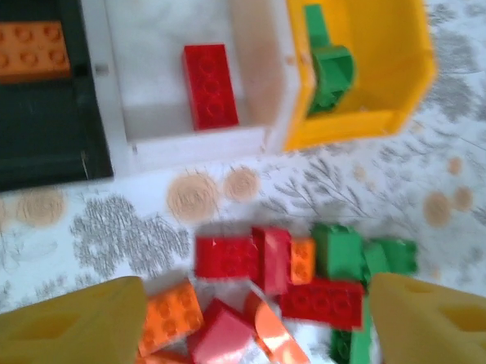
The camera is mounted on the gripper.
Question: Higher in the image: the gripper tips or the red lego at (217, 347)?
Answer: the gripper tips

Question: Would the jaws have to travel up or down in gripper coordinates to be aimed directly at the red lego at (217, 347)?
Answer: down

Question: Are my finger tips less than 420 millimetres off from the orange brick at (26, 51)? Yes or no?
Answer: yes

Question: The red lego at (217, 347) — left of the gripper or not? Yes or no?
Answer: yes

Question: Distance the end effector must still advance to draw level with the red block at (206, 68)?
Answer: about 181 millimetres

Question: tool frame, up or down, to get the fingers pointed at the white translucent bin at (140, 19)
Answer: up

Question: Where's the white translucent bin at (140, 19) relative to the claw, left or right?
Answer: left

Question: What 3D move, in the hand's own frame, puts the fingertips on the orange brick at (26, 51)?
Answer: left: 152 millimetres; up: 53 millimetres; forward: 154 millimetres

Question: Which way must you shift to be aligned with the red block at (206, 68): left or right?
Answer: left

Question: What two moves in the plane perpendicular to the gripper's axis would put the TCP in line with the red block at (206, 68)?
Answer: left: 37 millimetres; up: 38 millimetres

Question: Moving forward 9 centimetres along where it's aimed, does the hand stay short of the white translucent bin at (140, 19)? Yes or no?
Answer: yes

